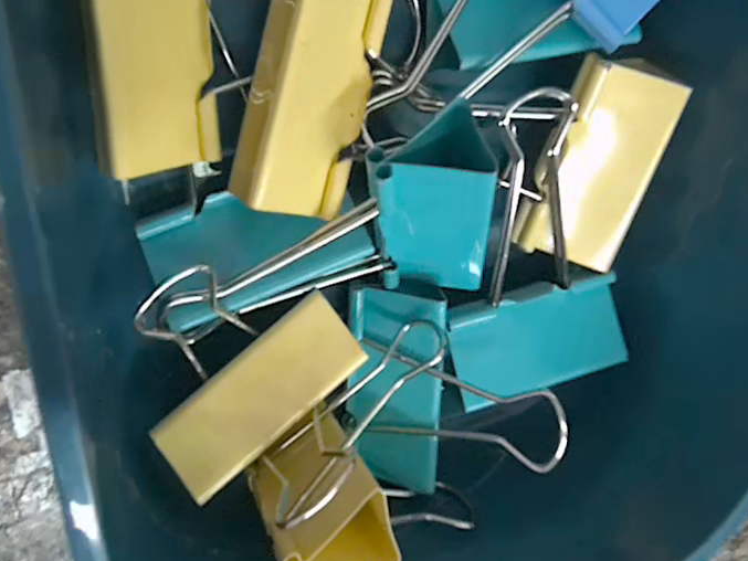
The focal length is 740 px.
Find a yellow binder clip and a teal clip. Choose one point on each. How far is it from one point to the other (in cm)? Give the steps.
Yellow binder clip: at (635, 102), depth ≈ 18.2 cm
Teal clip: at (531, 341), depth ≈ 20.1 cm
Offset across the image ≈ 6.1 cm
Depth offset = 20.1 − 18.2 = 1.9 cm
Total distance = √(offset across the image² + depth offset²) = √(6.1² + 1.9²) = 6.4 cm
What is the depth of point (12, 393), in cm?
17.8
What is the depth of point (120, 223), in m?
0.166
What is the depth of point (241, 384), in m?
0.173
